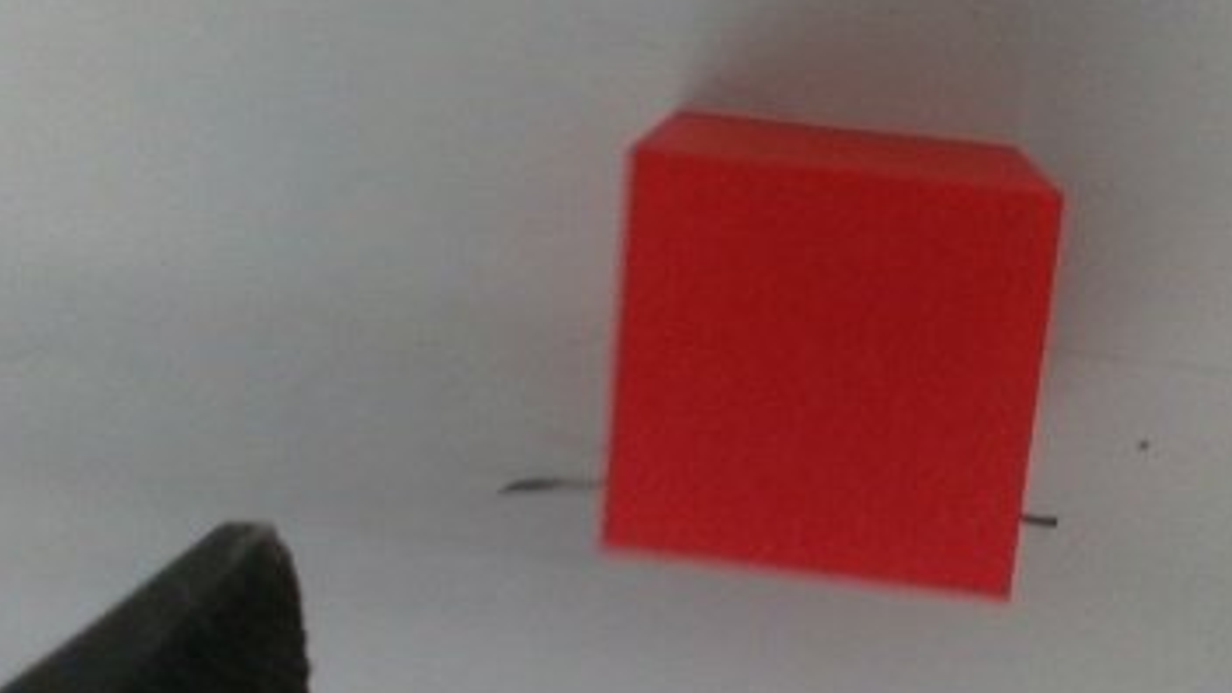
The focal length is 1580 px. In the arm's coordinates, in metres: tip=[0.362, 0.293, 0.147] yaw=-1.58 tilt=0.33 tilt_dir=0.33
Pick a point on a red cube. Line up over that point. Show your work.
Red cube: pixel (838, 253)
Going straight down, the gripper lands at: (802, 503)
Gap right in the image ~ 0.005 m
Gap up in the image ~ 0.028 m
Image right, in the arm's axes = (cos(yaw), sin(yaw)) = (cos(-1.58), sin(-1.58)) = (-0.009, -1.000)
Image up, in the arm's axes = (-sin(yaw), cos(yaw)) = (1.000, -0.009)
Move = gap right * image right + gap up * image up = 0.005 * (-0.009, -1.000) + 0.028 * (1.000, -0.009) = (0.028, -0.005) m
Goal = tip + move = (0.362, 0.293) + (0.028, -0.005) = (0.390, 0.288) m
Distance to move = sqrt(0.028**2 + (-0.005)**2) = 0.028 m
Lined up to begin with (within 0.02 m)? 0.028 >= 0.02, so no
